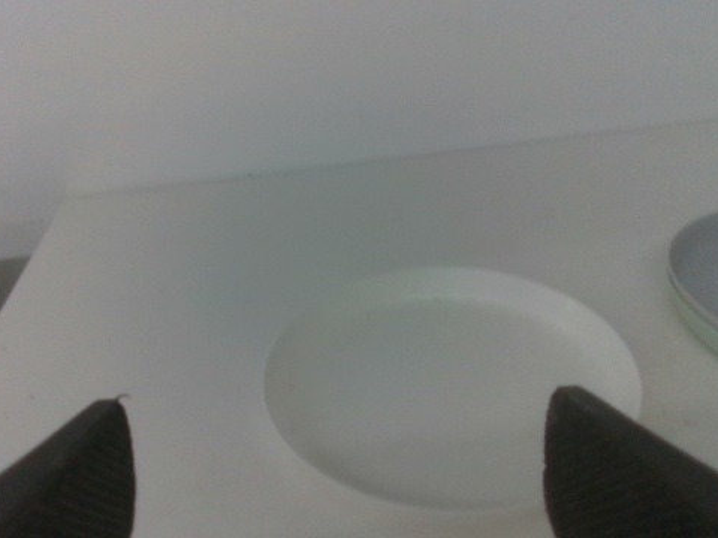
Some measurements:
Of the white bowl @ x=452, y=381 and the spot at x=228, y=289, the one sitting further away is the spot at x=228, y=289.
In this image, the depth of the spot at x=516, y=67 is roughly 59.3 cm.
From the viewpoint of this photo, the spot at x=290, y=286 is 45.0 cm away.
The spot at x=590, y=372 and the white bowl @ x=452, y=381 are 6.9 cm apart.
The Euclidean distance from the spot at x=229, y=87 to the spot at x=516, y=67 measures 24.7 cm.
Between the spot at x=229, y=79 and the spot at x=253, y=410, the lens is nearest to the spot at x=253, y=410.
